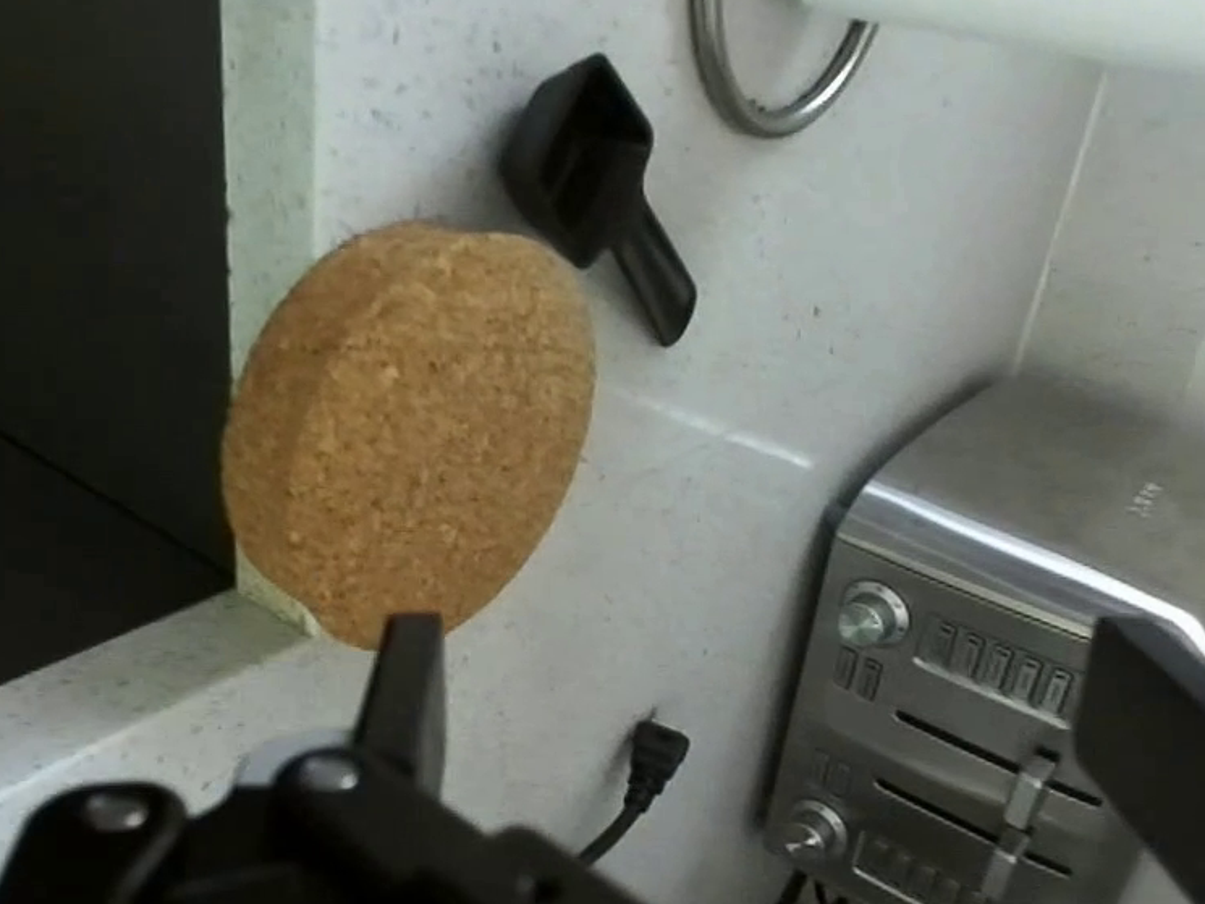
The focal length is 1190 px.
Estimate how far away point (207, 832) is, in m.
0.112
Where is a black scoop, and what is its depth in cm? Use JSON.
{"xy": [586, 156], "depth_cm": 33.7}
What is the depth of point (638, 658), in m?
0.508
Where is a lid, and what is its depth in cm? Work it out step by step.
Pixel: (427, 427)
Edges: (353, 647), (455, 228)
Apparent size = sqrt((455 - 353)^2 + (647 - 228)^2) = 431 px
Physical size ≈ 10.7 cm
Distance = focal length * physical size / apparent size = 1190 * 10.7 / 431 = 29.5 cm
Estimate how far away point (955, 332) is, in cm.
66.8
